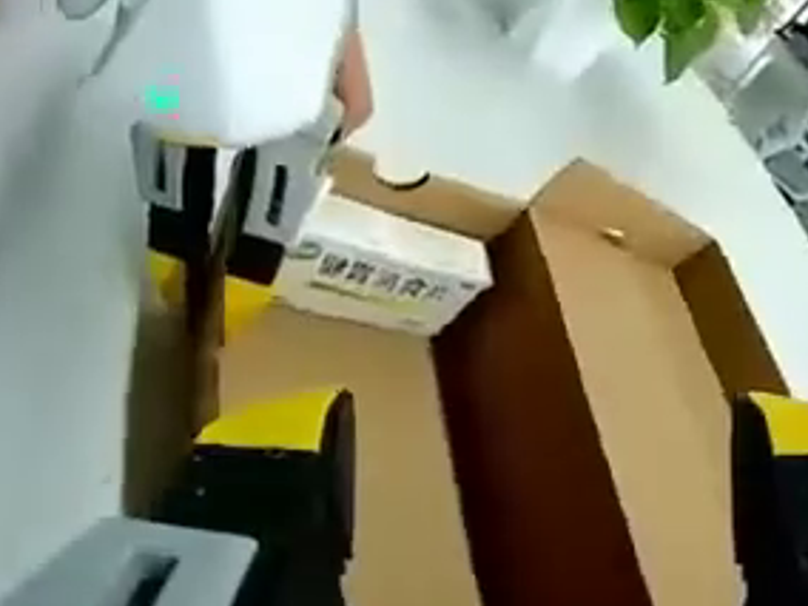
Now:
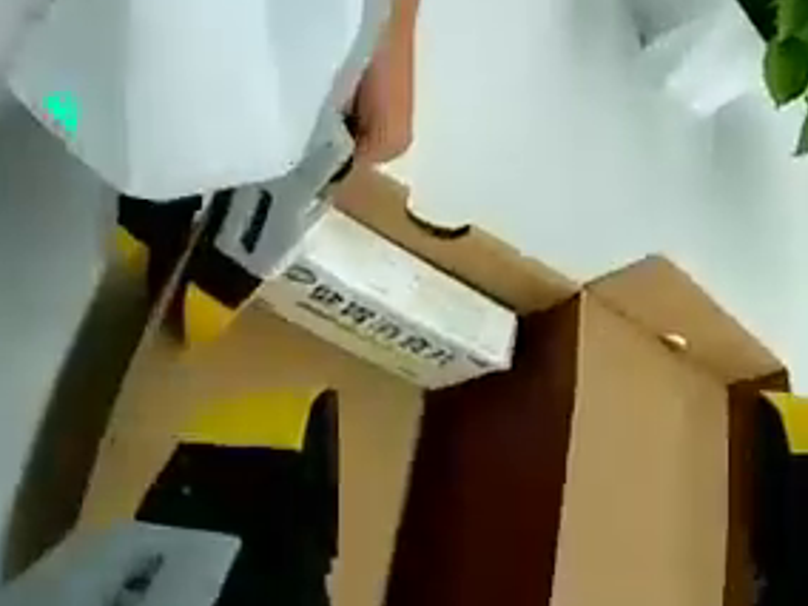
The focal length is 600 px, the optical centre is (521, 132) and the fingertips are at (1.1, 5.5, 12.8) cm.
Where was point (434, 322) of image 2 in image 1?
[424, 260]
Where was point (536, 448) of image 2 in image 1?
[540, 342]
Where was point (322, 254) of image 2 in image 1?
[322, 226]
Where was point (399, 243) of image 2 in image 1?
[375, 205]
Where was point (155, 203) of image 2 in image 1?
[183, 215]
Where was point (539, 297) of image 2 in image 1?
[496, 222]
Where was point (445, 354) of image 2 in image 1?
[439, 288]
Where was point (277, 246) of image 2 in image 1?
[297, 211]
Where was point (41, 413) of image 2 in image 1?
[123, 420]
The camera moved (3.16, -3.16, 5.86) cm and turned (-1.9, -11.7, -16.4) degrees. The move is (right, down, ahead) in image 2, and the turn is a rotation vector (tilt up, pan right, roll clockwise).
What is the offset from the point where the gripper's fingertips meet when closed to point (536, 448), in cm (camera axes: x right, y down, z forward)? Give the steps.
Same point in image 1: (540, 342)
Lens distortion: too large to triangulate
Depth by eye ≈ 21.9 cm
Right of the camera ≈ 0.6 cm
Down from the camera ≈ 12.8 cm
From the fingertips = (right, down, depth) − fingertips = (0.6, 12.8, 21.9) − (1.1, 5.5, 12.8) = (-0.5, 7.3, 9.1) cm
Between the fingers? no
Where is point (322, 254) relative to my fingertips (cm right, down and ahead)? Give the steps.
Same point in image 1: (322, 226)
Lens distortion: small
Corrected for the turn = (322, 226) rotated by (1.9, 11.7, 16.4) degrees = (435, 162)
Parallax in x = 435 − 322 = 113 px
Pixels from centre = 435 − 521 = -86 px
Depth = (focal length × move right − pixels from centre × move ahead) ÷ parallax = (600 × 3.16 − (-86) × 5.86) ÷ 113 = (1896 − (-503.96)) ÷ 113 = 2399.96 ÷ 113 = 21.2 cm
Right of the camera ≈ -7.4 cm
Down from the camera ≈ 4.6 cm
From the fingertips = (right, down, depth) − fingertips = (-7.4, 4.6, 21.2) − (1.1, 5.5, 12.8) = (-8.5, -0.9, 8.4) cm
Between the fingers? no
